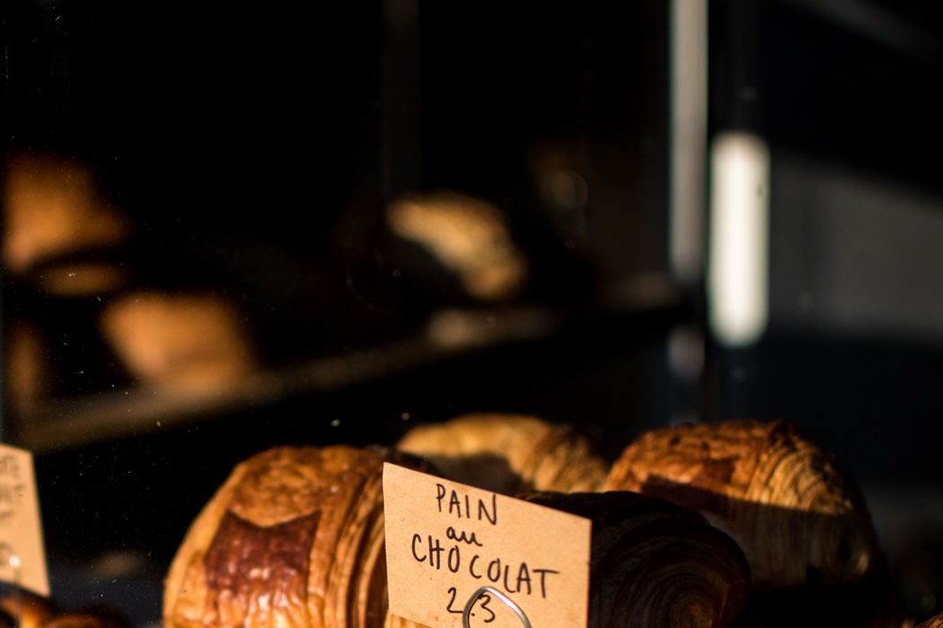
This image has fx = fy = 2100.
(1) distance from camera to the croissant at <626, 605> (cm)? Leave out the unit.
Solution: 69.6
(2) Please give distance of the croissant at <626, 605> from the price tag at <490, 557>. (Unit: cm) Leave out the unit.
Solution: 5.0
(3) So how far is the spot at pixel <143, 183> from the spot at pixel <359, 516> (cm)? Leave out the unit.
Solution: 18.4
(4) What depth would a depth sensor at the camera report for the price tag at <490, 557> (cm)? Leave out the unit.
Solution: 68.7
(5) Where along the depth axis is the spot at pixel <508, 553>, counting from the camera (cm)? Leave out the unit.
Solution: 68.2
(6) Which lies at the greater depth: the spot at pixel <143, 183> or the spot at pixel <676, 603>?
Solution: spot at pixel <143, 183>
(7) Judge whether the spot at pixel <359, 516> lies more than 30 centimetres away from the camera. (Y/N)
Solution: Y
